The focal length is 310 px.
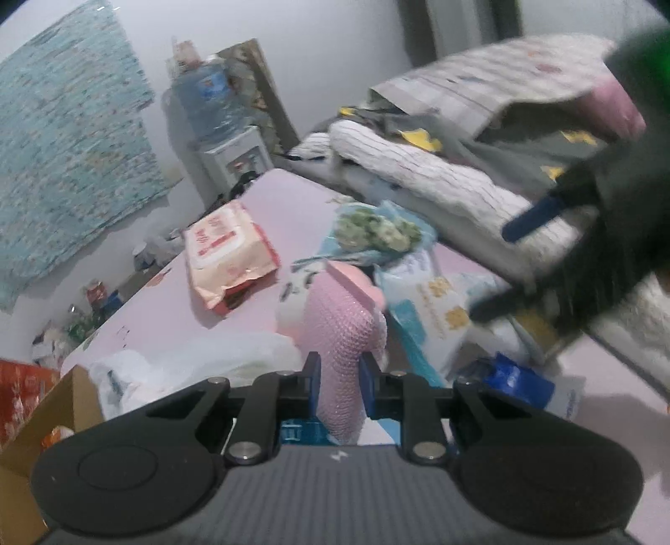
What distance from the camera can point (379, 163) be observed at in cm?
38.9

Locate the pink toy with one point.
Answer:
(341,331)

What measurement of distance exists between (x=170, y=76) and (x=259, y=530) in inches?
69.61

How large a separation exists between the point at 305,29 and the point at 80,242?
5.764 feet

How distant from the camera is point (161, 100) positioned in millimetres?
1203

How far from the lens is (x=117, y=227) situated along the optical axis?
4.456 feet

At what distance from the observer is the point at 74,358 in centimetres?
44.2

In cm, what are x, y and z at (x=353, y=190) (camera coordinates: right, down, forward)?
(2.3, -14.1, 45.7)

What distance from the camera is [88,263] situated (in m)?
1.31

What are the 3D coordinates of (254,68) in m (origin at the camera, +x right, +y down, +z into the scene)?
(-0.430, -1.119, 1.300)

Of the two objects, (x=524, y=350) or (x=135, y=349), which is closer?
(x=524, y=350)

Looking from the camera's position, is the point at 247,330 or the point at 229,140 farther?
the point at 229,140

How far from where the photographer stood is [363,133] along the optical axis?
42.7 centimetres

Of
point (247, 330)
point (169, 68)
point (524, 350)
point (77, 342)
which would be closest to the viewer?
point (524, 350)

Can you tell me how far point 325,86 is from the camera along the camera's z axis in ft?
5.59

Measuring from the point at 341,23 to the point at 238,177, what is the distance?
1278 mm

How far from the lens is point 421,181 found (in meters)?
0.34

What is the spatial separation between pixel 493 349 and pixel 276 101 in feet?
5.47
